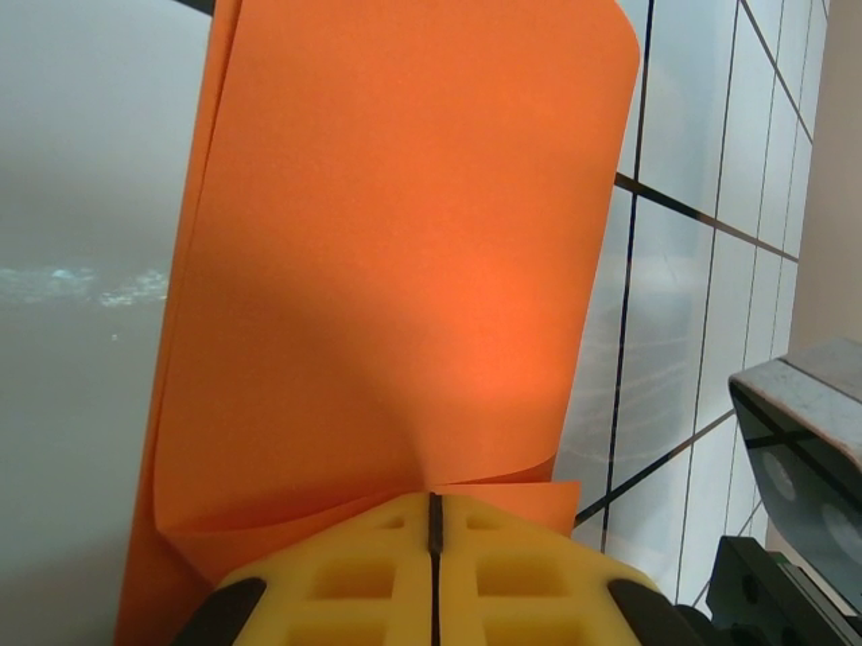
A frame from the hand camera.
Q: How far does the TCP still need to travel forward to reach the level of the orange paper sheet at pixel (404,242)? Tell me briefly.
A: Around 1.7 centimetres forward.
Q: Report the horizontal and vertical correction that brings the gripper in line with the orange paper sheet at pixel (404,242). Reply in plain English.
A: Needs 0.5 centimetres left and 4.5 centimetres up to point at the orange paper sheet at pixel (404,242).
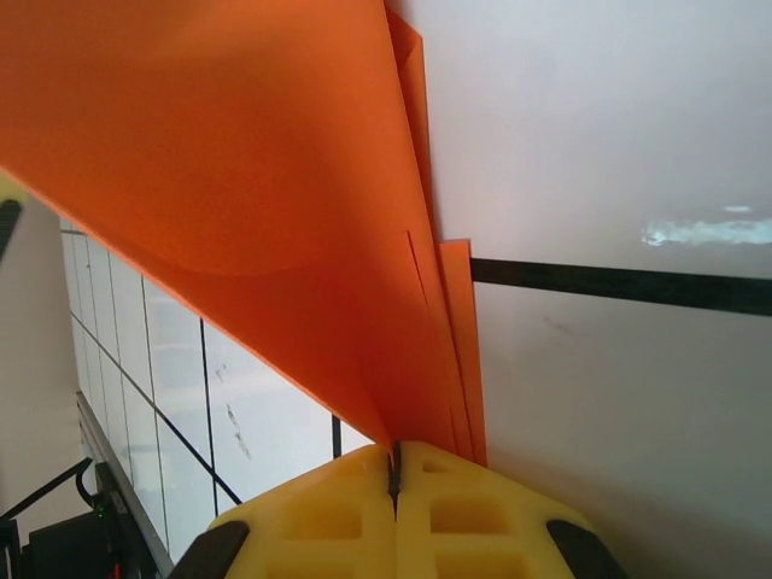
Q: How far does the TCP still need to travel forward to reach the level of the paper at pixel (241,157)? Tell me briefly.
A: Around 2.4 centimetres forward.
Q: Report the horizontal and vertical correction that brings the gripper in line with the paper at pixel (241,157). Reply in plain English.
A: Needs 2.9 centimetres left and 5.5 centimetres up to point at the paper at pixel (241,157).
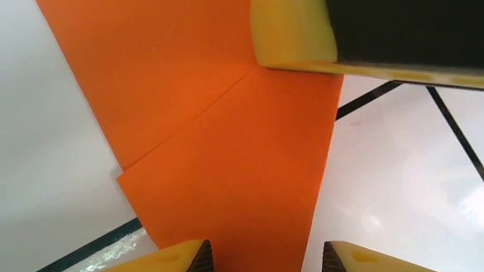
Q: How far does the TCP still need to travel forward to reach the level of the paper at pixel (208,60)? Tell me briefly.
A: Around 5.6 centimetres forward.
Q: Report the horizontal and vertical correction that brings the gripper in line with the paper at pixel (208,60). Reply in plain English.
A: Needs 2.3 centimetres left and 4.3 centimetres up to point at the paper at pixel (208,60).
